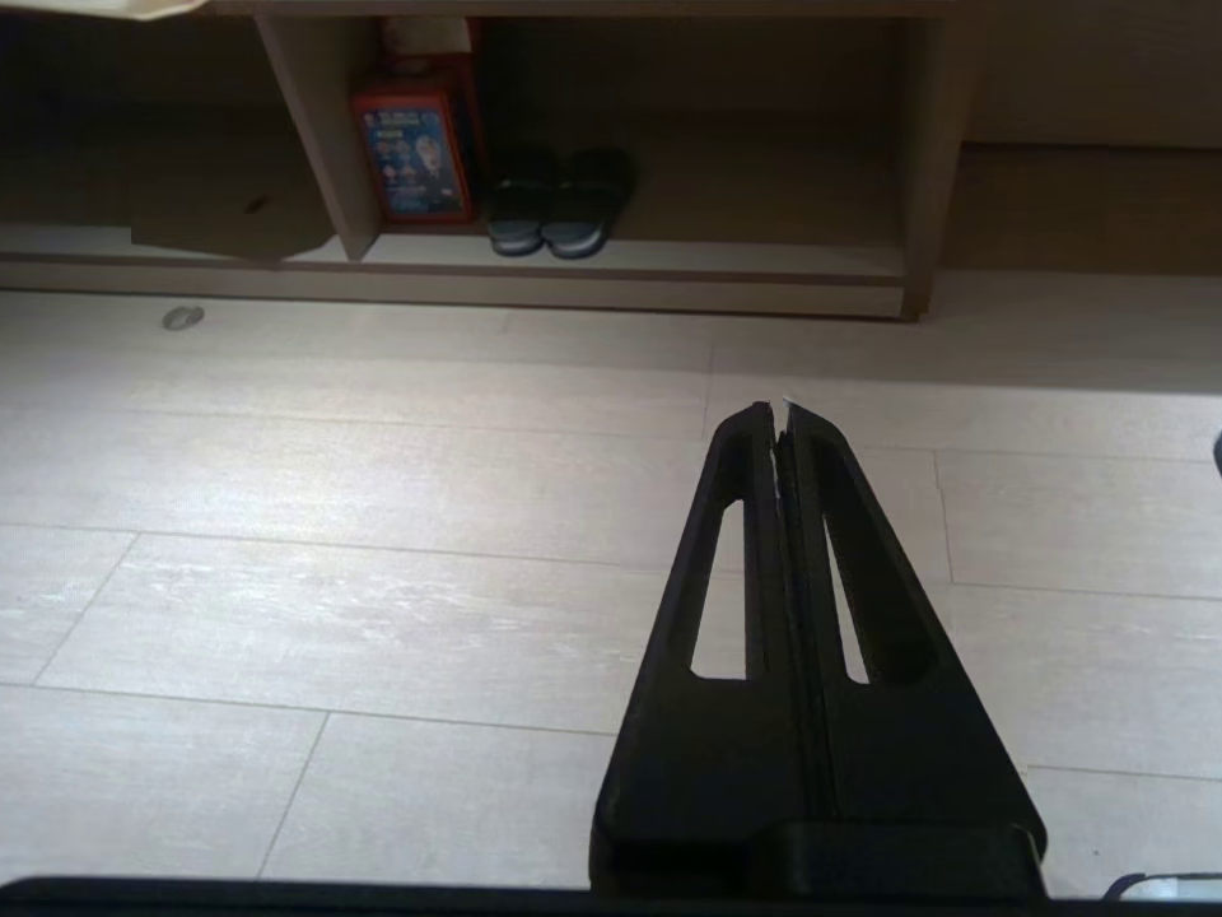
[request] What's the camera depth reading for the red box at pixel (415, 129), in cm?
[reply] 115.6
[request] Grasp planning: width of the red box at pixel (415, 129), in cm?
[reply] 15.3
